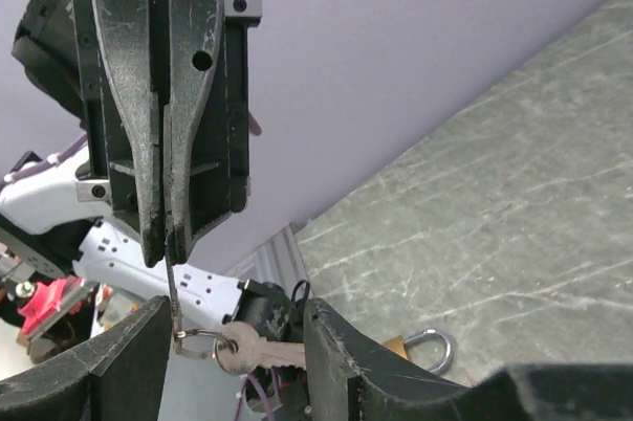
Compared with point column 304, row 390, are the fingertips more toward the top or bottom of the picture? Top.
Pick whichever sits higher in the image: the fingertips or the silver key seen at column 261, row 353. The fingertips.
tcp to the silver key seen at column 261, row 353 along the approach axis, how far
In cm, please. 16.2 cm.
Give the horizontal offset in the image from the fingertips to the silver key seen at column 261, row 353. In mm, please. Right: 12 mm.
